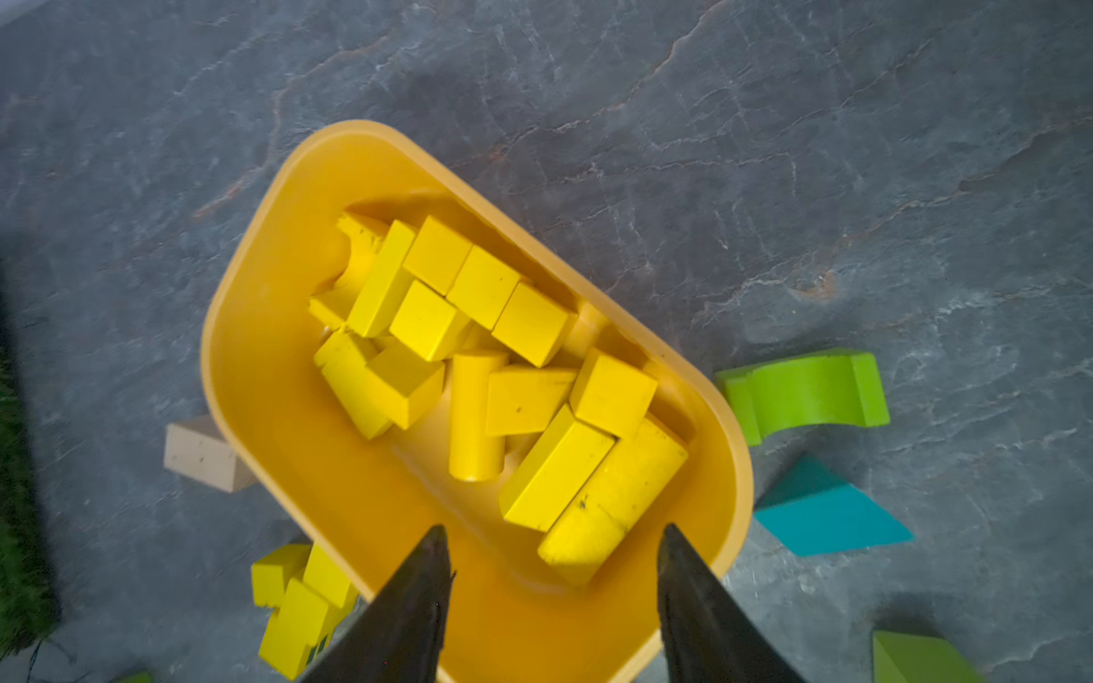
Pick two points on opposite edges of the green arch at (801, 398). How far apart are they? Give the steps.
Real size ≈ 3.0 cm
Edges: (795, 357), (806, 425)
Size in the image = √((806 − 795)² + (425 − 357)²) = 69 px
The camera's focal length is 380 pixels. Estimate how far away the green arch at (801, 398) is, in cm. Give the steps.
Depth = focal length × real size ÷ size in the image = 380 × 3.0 ÷ 69 = 16.5 cm
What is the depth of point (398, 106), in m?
0.237
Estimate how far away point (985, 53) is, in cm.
16.7
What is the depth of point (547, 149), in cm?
21.4
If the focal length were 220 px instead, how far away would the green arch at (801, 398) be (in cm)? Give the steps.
Depth = focal length × real size ÷ size in the image = 220 × 3.0 ÷ 69 = 9.6 cm
